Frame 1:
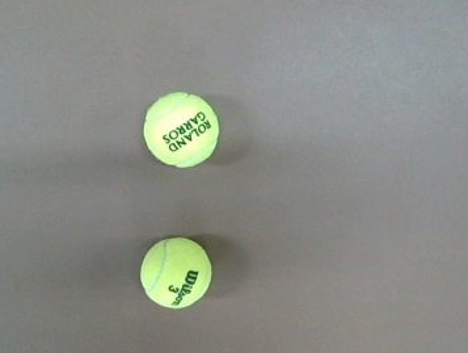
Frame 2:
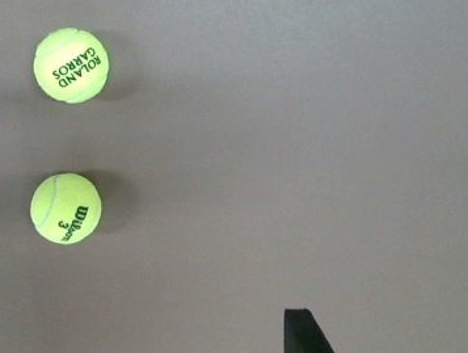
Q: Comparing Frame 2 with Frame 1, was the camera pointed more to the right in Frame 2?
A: yes
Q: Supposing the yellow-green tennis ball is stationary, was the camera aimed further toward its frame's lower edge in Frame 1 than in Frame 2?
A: no
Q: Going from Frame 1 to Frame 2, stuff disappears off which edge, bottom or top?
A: top
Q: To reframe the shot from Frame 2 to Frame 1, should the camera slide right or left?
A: left
